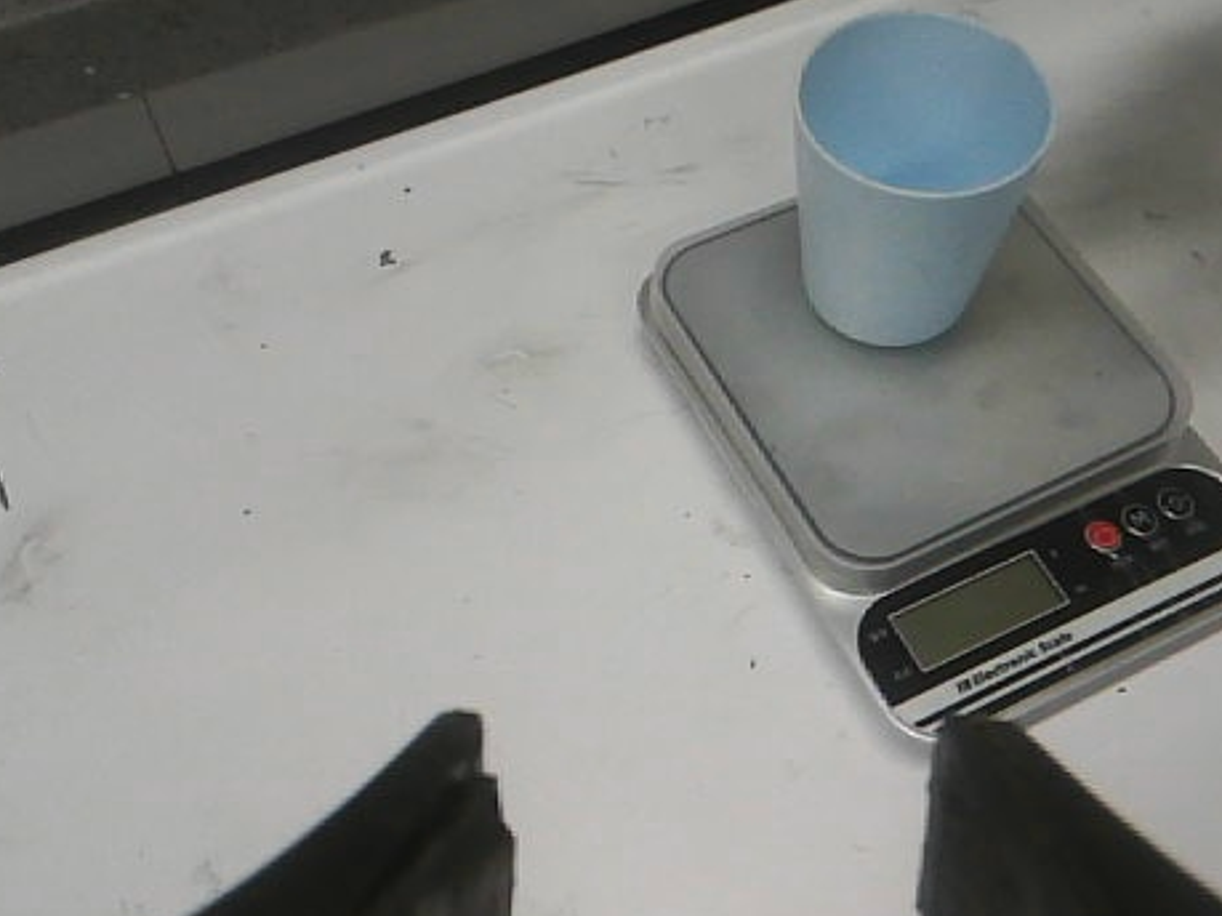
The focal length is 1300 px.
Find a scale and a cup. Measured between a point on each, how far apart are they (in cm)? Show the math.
Scale: pixel (1005, 512), depth ≈ 40.7 cm
Cup: pixel (922, 113), depth ≈ 41.6 cm
Offset in the image plane ≈ 12.9 cm
Depth offset = 41.6 - 40.7 = 0.9 cm
Total distance = sqrt(offset in the image plane^2 + depth offset^2) = sqrt(12.9^2 + 0.9^2) = 12.9 cm
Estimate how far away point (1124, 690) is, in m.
0.413
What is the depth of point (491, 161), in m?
0.526
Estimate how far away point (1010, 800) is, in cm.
10.1
